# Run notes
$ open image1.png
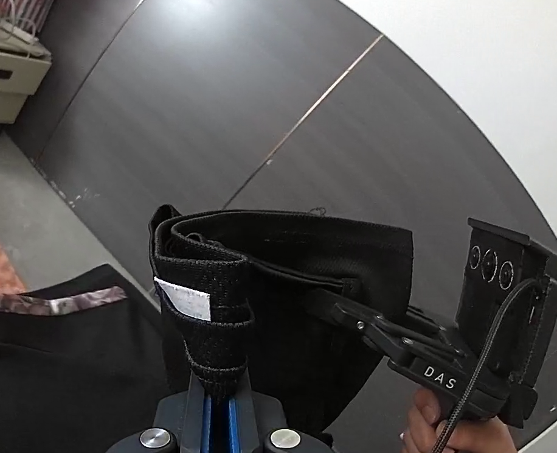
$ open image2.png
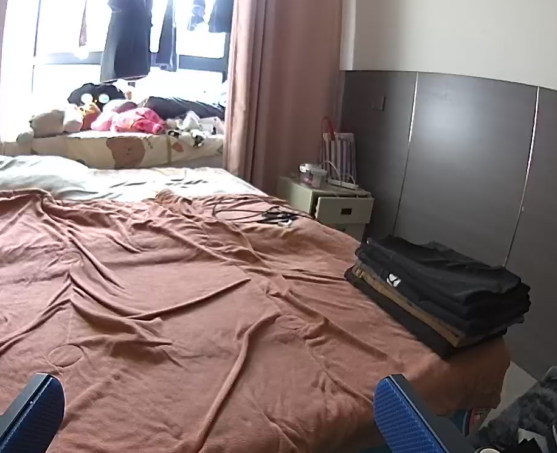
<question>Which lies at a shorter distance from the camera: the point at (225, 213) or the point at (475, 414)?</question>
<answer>point at (475, 414)</answer>
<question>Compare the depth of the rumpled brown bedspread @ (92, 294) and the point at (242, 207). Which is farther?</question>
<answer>point at (242, 207)</answer>
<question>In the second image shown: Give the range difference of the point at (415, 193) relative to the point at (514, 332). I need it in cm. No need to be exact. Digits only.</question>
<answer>52</answer>
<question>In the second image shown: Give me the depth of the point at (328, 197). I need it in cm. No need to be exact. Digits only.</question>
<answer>196</answer>
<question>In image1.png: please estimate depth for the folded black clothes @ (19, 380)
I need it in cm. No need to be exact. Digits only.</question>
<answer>22</answer>
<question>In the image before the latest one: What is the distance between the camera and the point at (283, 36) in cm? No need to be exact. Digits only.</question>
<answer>105</answer>
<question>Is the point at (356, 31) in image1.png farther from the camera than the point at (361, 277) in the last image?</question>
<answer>yep</answer>
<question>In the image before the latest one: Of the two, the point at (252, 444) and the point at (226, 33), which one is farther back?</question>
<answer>point at (226, 33)</answer>
